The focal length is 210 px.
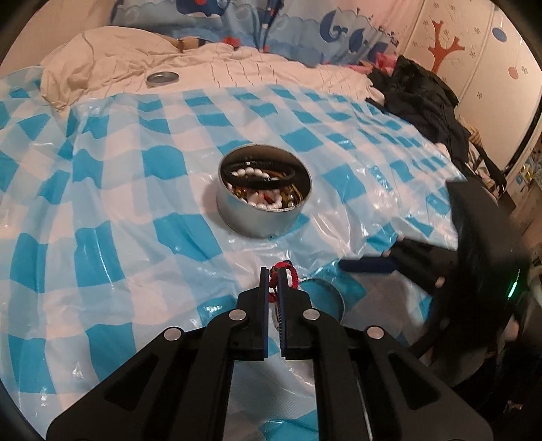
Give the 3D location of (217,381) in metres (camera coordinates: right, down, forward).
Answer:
(-0.015, 0.047, 0.046)

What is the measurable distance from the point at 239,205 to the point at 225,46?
91.2cm

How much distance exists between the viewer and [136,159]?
0.211 meters

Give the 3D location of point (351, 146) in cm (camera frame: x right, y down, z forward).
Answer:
(16.3, -14.6, 37.2)

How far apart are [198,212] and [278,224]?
0.277 ft

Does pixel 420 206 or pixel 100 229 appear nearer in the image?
pixel 100 229

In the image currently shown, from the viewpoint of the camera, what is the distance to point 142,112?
300 mm

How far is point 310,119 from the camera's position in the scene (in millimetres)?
431

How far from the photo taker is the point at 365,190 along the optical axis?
0.914 ft

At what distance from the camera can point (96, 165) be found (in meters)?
0.186

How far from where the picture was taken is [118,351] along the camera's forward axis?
0.345 ft

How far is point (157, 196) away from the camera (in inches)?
7.76

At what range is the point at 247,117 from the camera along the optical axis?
14.20 inches

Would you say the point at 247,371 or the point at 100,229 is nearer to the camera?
the point at 247,371

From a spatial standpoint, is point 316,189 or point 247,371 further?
point 316,189

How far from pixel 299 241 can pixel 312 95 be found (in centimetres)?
50.3

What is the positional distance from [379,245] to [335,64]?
3.918ft
